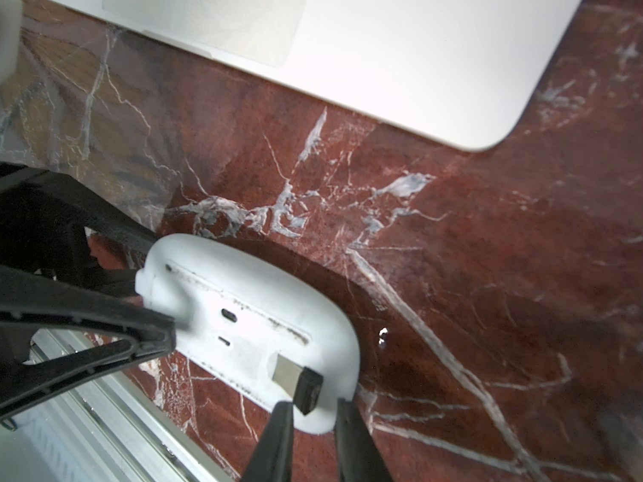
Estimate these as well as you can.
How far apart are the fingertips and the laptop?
11.2cm
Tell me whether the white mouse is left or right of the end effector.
left
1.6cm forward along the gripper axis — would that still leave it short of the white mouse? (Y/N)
Y
